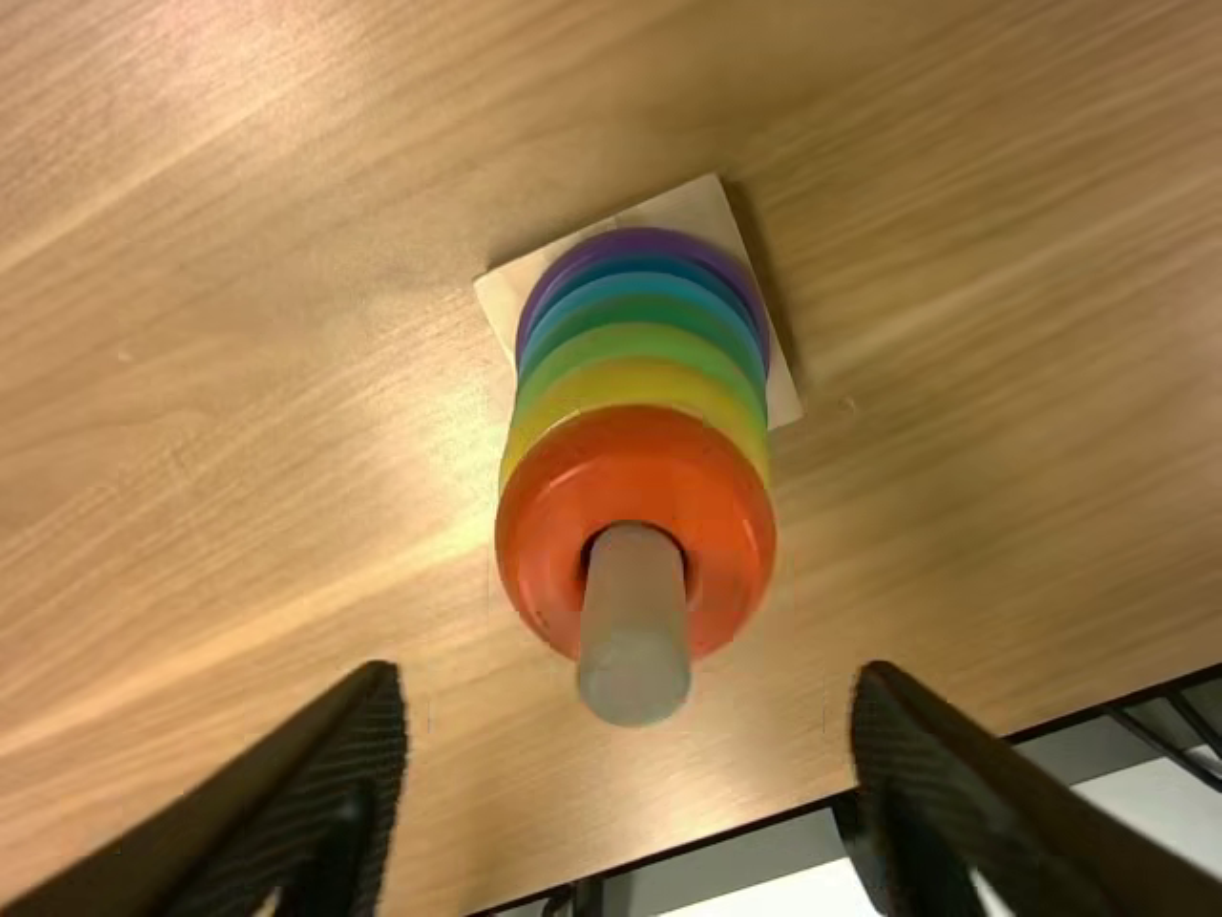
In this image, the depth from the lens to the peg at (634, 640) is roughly 3 in.
